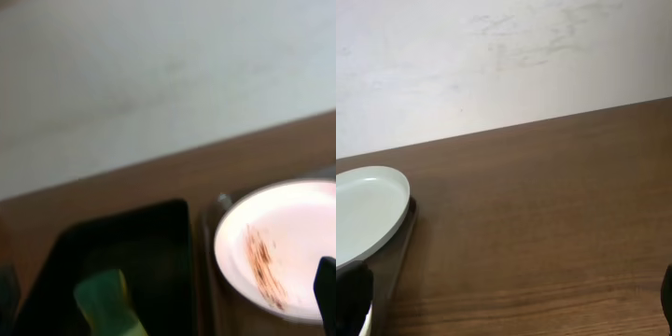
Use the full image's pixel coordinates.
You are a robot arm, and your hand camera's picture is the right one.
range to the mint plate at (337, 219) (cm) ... 43.1
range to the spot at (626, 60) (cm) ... 55.7
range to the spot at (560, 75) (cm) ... 57.0
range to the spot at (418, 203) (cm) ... 44.2
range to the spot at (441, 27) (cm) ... 52.8
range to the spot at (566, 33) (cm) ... 53.3
